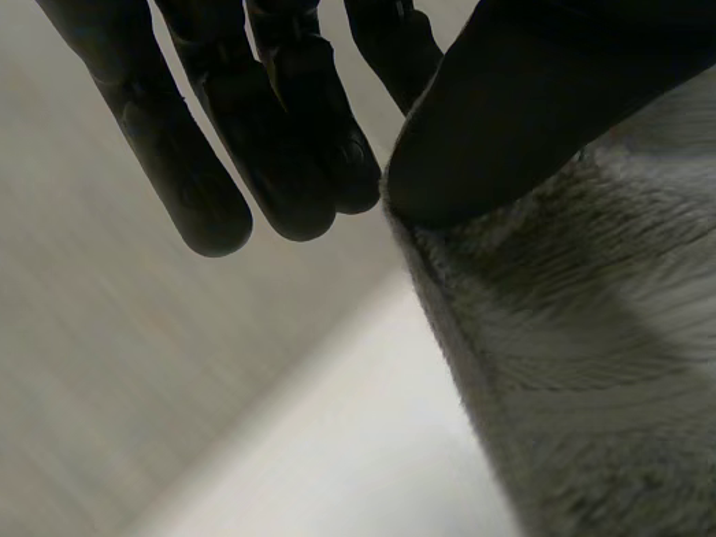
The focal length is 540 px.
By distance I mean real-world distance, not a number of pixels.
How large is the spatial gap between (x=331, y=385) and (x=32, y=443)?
11.43 inches

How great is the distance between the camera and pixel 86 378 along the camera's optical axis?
529 millimetres

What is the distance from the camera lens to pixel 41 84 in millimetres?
505

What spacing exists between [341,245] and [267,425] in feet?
0.69

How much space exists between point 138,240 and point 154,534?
11.47 inches

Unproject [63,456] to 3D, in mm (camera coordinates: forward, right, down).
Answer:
(524, -285, 183)

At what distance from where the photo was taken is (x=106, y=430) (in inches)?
21.12

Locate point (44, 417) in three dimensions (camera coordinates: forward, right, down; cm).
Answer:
(51.7, -30.1, 14.3)

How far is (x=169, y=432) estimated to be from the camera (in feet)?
1.83

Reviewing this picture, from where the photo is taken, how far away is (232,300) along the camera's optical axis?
1.884 feet

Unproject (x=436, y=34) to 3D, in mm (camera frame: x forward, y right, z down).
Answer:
(649, 96, -287)

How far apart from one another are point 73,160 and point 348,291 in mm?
314

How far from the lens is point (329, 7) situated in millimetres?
602

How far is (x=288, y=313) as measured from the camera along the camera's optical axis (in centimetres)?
59.5

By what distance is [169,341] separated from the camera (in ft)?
1.82

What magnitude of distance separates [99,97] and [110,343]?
9.59 inches

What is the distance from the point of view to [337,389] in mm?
533

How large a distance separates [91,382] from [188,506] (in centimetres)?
15.5
